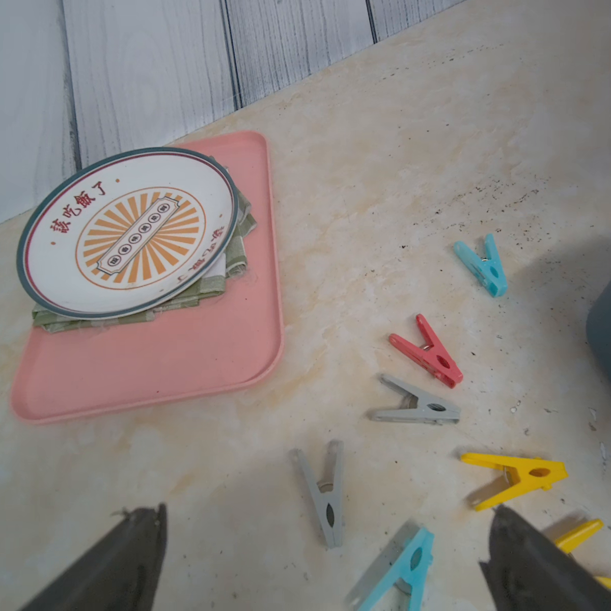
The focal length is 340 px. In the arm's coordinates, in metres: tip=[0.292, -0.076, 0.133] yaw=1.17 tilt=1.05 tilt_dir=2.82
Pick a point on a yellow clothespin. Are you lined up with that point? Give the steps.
Yellow clothespin: pixel (531, 474)
Where the gripper would land if lowered vertically: (337, 537)
Gap right in the picture ~ 0.116 m
Gap up in the picture ~ 0.031 m
Picture right, in the arm's axes = (cos(yaw), sin(yaw)) = (cos(1.17), sin(1.17)) = (0.390, 0.921)
Picture up, in the arm's axes = (-sin(yaw), cos(yaw)) = (-0.921, 0.390)
Move = gap right * picture right + gap up * picture up = 0.116 * (0.390, 0.921) + 0.031 * (-0.921, 0.390) = (0.017, 0.119) m
Goal = tip + move = (0.292, -0.076) + (0.017, 0.119) = (0.309, 0.043) m
Length of the move = sqrt(0.017**2 + 0.119**2) = 0.120 m
Lined up (within 0.02 m)? 0.120 >= 0.02, so no
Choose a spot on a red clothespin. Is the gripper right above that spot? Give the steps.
Red clothespin: pixel (433, 357)
Where the gripper would land if lowered vertically: (337, 537)
Gap right in the picture ~ 0.070 m
Gap up in the picture ~ 0.100 m
Picture right, in the arm's axes = (cos(yaw), sin(yaw)) = (cos(1.17), sin(1.17)) = (0.390, 0.921)
Picture up, in the arm's axes = (-sin(yaw), cos(yaw)) = (-0.921, 0.390)
Move = gap right * picture right + gap up * picture up = 0.070 * (0.390, 0.921) + 0.100 * (-0.921, 0.390) = (-0.065, 0.103) m
Goal = tip + move = (0.292, -0.076) + (-0.065, 0.103) = (0.227, 0.027) m
Length of the move = sqrt((-0.065)**2 + 0.103**2) = 0.122 m
Lined up (within 0.02 m)? 0.122 >= 0.02, so no
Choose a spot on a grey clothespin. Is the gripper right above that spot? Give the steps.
Grey clothespin: pixel (429, 408)
Where the gripper would land if lowered vertically: (337, 537)
Gap right in the picture ~ 0.063 m
Gap up in the picture ~ 0.068 m
Picture right, in the arm's axes = (cos(yaw), sin(yaw)) = (cos(1.17), sin(1.17)) = (0.390, 0.921)
Picture up, in the arm's axes = (-sin(yaw), cos(yaw)) = (-0.921, 0.390)
Move = gap right * picture right + gap up * picture up = 0.063 * (0.390, 0.921) + 0.068 * (-0.921, 0.390) = (-0.038, 0.085) m
Goal = tip + move = (0.292, -0.076) + (-0.038, 0.085) = (0.254, 0.009) m
Length of the move = sqrt((-0.038)**2 + 0.085**2) = 0.093 m
Lined up (within 0.02 m)? 0.093 >= 0.02, so no
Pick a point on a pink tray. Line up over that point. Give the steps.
Pink tray: pixel (209, 349)
Where the gripper would land if lowered vertically: (337, 537)
Gap right in the picture ~ -0.096 m
Gap up in the picture ~ 0.122 m
Picture right, in the arm's axes = (cos(yaw), sin(yaw)) = (cos(1.17), sin(1.17)) = (0.390, 0.921)
Picture up, in the arm's axes = (-sin(yaw), cos(yaw)) = (-0.921, 0.390)
Move = gap right * picture right + gap up * picture up = -0.096 * (0.390, 0.921) + 0.122 * (-0.921, 0.390) = (-0.150, -0.041) m
Goal = tip + move = (0.292, -0.076) + (-0.150, -0.041) = (0.142, -0.117) m
Length of the move = sqrt((-0.150)**2 + (-0.041)**2) = 0.156 m
Already lined up (within 0.02 m)? 0.156 >= 0.02, so no
